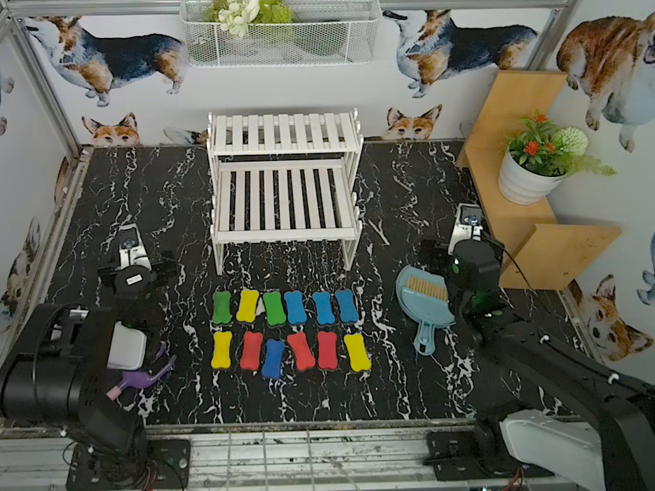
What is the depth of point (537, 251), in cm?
85.1
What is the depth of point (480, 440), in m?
0.685
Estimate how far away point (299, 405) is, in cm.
81.6
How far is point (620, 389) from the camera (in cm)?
46.9
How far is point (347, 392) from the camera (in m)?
0.829
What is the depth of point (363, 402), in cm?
81.7
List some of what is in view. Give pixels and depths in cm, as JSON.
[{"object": "white plant pot", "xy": [521, 185], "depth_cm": 96.3}, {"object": "green potted plant", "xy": [537, 144], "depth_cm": 91.3}, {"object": "wooden corner shelf", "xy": [533, 251], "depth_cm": 85.2}, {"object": "white wooden two-tier shelf", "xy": [289, 179], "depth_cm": 99.7}]
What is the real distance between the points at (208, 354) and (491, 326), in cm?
51.4
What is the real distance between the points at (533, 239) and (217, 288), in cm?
63.0
